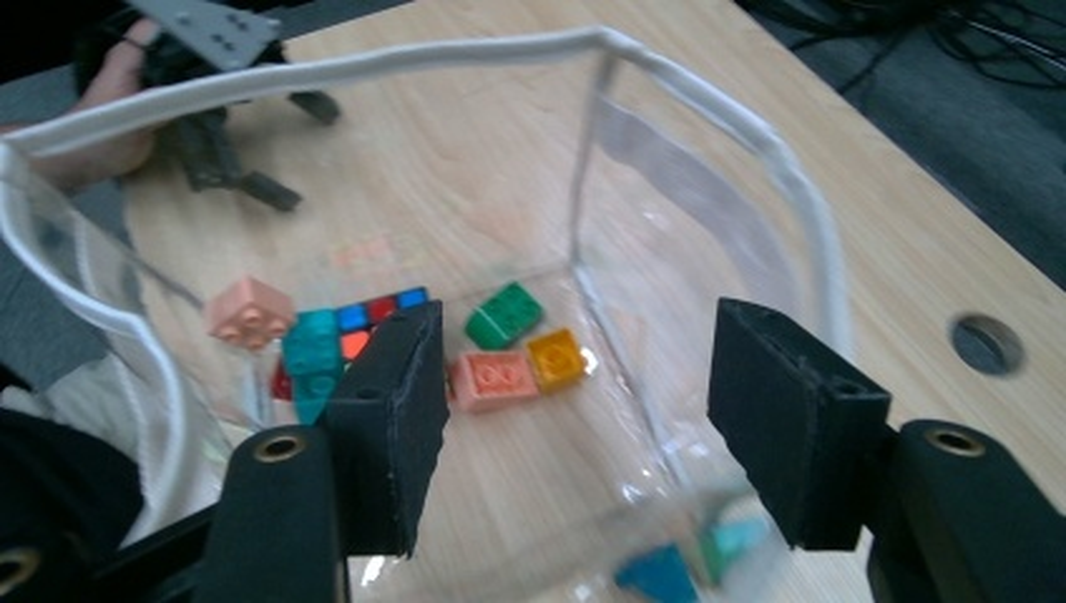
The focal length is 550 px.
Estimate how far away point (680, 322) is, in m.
0.386
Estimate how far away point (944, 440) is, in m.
0.066
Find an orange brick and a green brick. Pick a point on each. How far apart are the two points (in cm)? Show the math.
Orange brick: pixel (559, 360), depth: about 35.0 cm
Green brick: pixel (504, 312), depth: about 36.4 cm
Offset across the image: about 4.7 cm
Depth offset = 36.4 - 35.0 = 1.4 cm
Distance = sqrt(offset across the image^2 + depth offset^2) = sqrt(4.7^2 + 1.4^2) = 4.9 cm
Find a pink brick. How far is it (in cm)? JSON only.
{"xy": [494, 380], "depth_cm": 34.1}
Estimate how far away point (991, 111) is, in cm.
140.7
